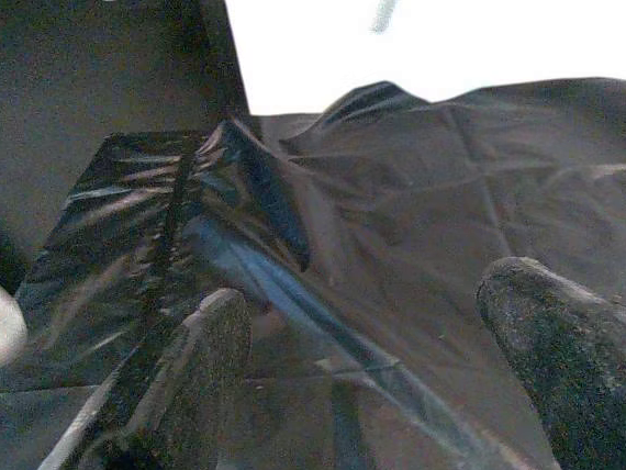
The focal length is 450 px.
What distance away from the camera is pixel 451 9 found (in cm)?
51.0

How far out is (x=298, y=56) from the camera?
558mm

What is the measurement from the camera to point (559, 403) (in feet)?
0.244

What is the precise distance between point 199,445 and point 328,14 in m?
0.541

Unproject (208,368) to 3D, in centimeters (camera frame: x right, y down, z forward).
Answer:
(-1.8, 2.4, 7.9)

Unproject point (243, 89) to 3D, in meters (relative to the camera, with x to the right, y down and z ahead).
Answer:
(-0.091, -0.189, 0.588)

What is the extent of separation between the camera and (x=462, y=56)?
53.4 cm

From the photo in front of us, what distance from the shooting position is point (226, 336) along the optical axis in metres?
0.091

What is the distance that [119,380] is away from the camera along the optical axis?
67mm

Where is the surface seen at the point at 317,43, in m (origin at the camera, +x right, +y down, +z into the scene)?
(0.006, -0.233, 0.547)

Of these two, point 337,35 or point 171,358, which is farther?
point 337,35

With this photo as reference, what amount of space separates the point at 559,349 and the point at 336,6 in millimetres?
529

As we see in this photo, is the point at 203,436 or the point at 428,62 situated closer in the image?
the point at 203,436

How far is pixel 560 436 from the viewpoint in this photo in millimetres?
74

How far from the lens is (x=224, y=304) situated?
0.301 ft

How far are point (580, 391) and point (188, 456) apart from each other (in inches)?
2.48

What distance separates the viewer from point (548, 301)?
0.261 feet

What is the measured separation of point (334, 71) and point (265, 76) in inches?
3.51

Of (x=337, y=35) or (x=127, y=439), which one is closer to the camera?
(x=127, y=439)
